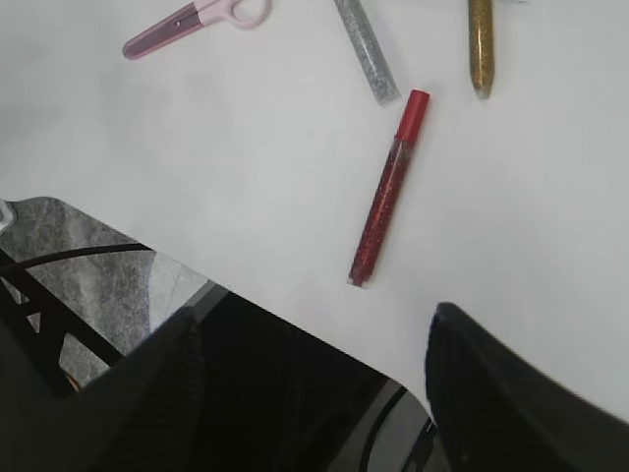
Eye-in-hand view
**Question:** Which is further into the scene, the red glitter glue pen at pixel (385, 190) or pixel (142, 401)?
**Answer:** Seen from the camera, of the red glitter glue pen at pixel (385, 190) and pixel (142, 401) the further one is the red glitter glue pen at pixel (385, 190).

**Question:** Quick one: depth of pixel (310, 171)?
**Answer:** The range from the camera to pixel (310, 171) is 33.5 centimeters.

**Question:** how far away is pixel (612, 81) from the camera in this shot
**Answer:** Measured from the camera, pixel (612, 81) is 27.5 centimeters away.

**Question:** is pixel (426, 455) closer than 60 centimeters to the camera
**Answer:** no

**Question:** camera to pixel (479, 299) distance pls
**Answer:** From the lens, pixel (479, 299) is about 30.0 centimeters away.

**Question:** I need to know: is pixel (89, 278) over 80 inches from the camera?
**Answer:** no

